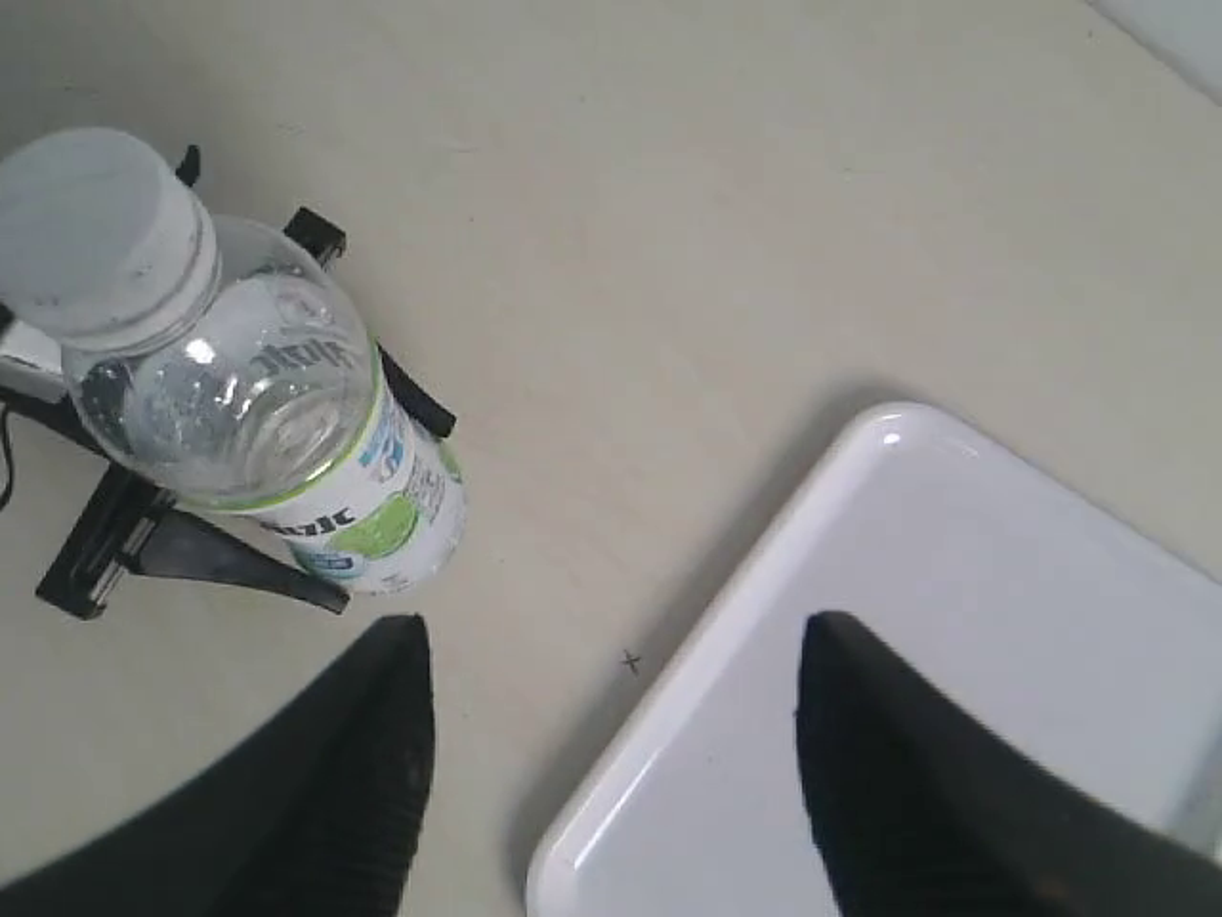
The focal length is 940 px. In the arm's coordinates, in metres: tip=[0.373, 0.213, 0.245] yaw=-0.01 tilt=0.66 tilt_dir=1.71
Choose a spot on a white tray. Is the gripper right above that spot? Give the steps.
White tray: at (995, 574)
Spot straight below the gripper: (670, 701)
Gap right in the picture: about 0.132 m
Gap up in the picture: about 0.052 m
Picture right, in the arm's axes = (cos(yaw), sin(yaw)) = (cos(-0.01), sin(-0.01)) = (1.000, -0.010)
Picture up, in the arm's axes = (-sin(yaw), cos(yaw)) = (0.010, 1.000)
Move = gap right * picture right + gap up * picture up = 0.132 * (1.000, -0.010) + 0.052 * (0.010, 1.000) = (0.133, 0.051) m
New position = tip + move = (0.373, 0.213) + (0.133, 0.051) = (0.506, 0.264) m
Length of the move = sqrt(0.133^2 + 0.051^2) = 0.142 m
Lined up (within 0.02 m)? 0.142 >= 0.02, so no
